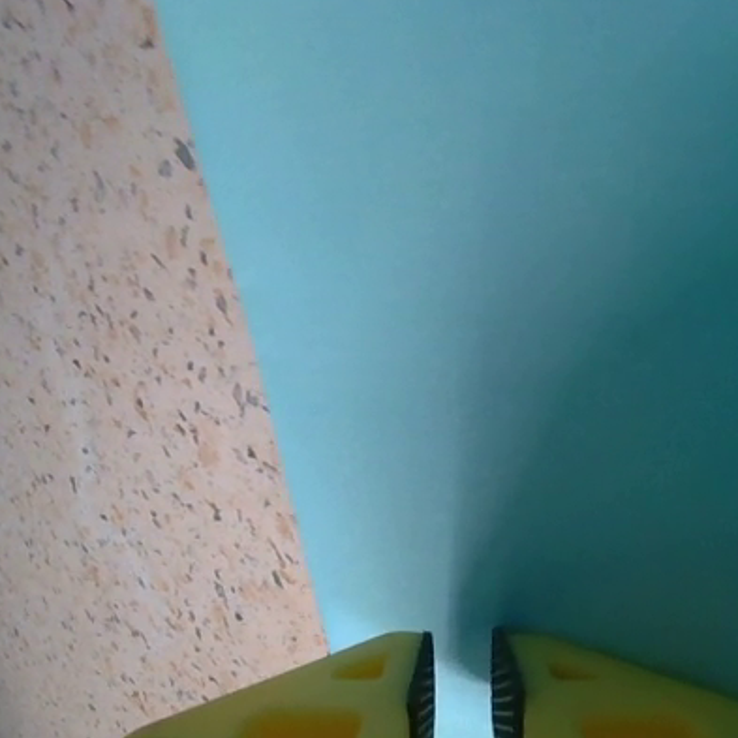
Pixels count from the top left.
How far do the fingertips need to slide left or right to match up with the sheet at (639, 276)?
right 1.6 centimetres
